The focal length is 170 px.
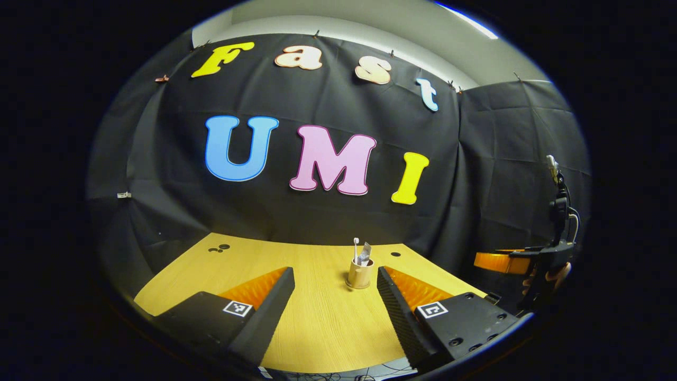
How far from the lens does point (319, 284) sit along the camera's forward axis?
478 mm

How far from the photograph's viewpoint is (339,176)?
71.2 centimetres

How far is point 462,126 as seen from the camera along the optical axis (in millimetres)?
780

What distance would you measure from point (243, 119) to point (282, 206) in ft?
1.459

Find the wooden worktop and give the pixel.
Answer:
[322,323]

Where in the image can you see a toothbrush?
[356, 243]

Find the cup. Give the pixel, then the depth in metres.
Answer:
(359, 274), 0.480 metres

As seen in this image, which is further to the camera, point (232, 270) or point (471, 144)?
point (471, 144)

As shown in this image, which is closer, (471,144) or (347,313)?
(347,313)

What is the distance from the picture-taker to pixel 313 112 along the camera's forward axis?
0.608m

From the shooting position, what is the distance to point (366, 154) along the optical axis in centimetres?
71.1

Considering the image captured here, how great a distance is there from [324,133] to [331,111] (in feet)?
0.364

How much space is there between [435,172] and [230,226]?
1.078 m

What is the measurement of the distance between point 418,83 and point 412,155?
1.664 feet

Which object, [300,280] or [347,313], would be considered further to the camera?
[300,280]

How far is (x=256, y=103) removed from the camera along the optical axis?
1.742 feet

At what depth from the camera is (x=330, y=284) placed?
1.596 ft

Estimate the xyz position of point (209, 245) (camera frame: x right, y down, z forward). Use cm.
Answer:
(-55.0, 25.3, 53.9)

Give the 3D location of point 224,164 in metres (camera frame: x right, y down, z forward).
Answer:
(-0.454, -0.132, 0.562)

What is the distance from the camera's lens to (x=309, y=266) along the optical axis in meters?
0.582
